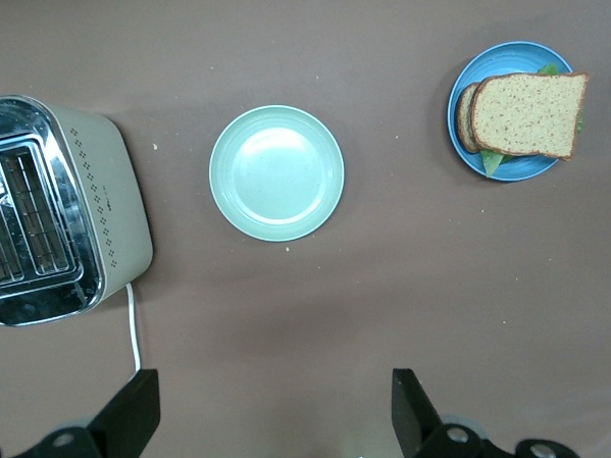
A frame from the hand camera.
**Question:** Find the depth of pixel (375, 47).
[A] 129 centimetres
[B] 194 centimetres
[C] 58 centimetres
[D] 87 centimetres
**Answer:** [C] 58 centimetres

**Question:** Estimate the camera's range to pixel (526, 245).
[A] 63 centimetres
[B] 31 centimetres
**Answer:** [A] 63 centimetres

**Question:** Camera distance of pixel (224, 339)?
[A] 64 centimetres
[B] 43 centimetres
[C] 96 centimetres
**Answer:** [A] 64 centimetres

